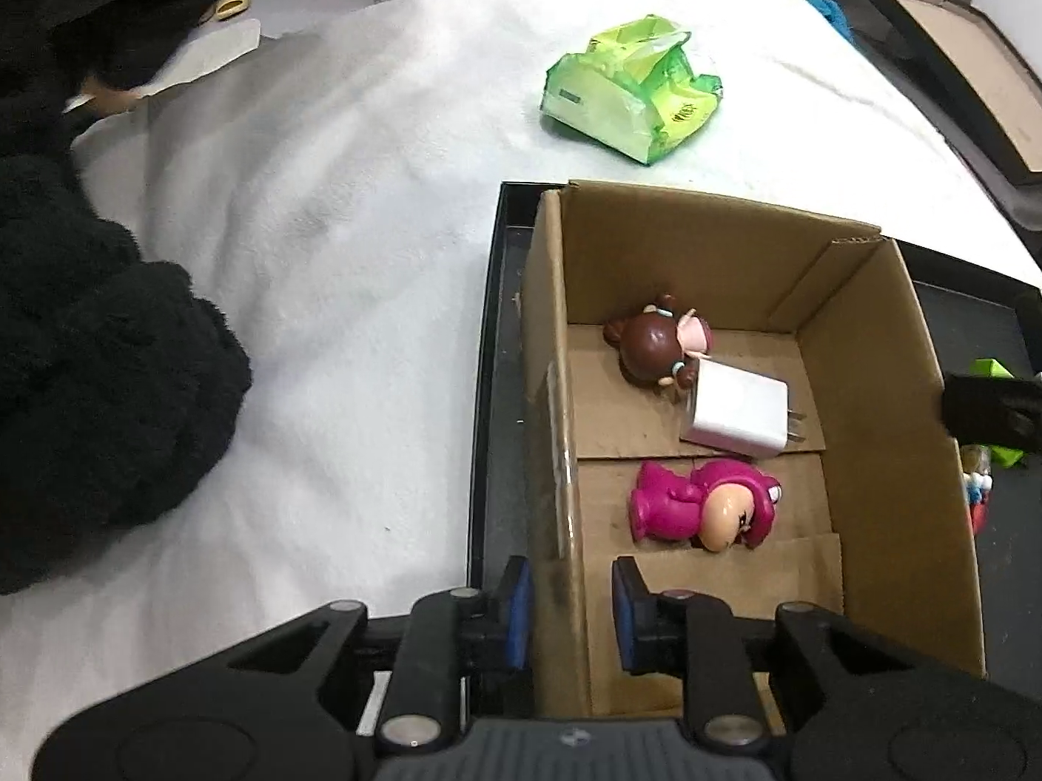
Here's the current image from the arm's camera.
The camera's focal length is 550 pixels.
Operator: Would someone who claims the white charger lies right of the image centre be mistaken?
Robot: No
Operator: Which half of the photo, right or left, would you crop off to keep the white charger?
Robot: Left
